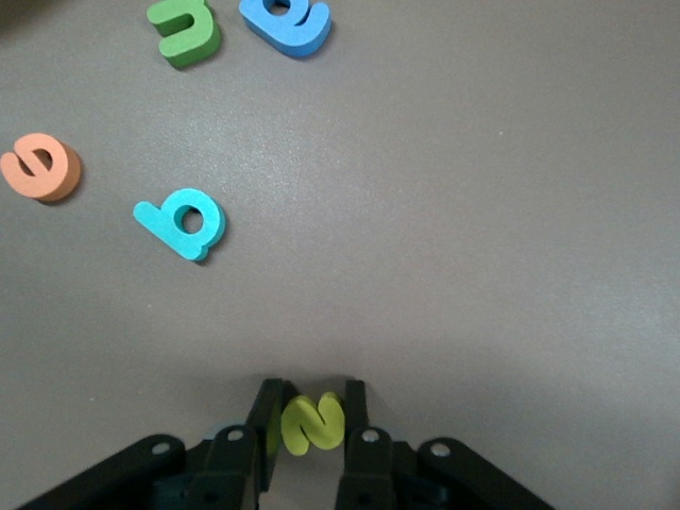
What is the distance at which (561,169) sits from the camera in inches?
6.42

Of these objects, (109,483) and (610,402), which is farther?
(610,402)

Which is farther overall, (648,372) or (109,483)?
(648,372)

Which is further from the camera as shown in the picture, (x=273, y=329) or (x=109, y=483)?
(x=273, y=329)

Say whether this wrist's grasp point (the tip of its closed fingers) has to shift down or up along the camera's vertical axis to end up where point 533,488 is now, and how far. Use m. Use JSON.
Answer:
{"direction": "down", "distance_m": 0.029}

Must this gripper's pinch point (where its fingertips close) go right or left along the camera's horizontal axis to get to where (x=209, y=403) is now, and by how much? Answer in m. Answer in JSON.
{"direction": "left", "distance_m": 0.041}

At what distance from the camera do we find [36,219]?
0.548ft

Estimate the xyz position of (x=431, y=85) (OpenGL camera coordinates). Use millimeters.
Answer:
(36, 70, -166)

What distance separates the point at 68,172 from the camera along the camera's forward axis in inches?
6.34

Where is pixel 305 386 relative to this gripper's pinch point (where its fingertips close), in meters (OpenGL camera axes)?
(-0.004, 0.009, 0.003)

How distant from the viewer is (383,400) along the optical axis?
15.9 centimetres

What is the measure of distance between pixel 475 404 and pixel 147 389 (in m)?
0.129

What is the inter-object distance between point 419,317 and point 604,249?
3.07 inches

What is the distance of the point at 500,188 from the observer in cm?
16.3

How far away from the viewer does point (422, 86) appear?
0.166 meters

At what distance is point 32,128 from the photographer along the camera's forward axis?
0.169 meters

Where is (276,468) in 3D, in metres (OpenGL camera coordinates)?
(-0.026, -0.082, -0.159)

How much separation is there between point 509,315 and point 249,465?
0.109 meters

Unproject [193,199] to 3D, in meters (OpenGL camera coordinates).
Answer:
(-0.057, 0.022, -0.158)

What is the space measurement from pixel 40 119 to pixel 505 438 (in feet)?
0.746

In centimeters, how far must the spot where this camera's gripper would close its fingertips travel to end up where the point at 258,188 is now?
9.0

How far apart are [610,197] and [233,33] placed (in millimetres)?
167

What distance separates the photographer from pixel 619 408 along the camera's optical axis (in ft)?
0.516

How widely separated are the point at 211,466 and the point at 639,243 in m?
0.171

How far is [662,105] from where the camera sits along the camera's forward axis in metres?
0.164
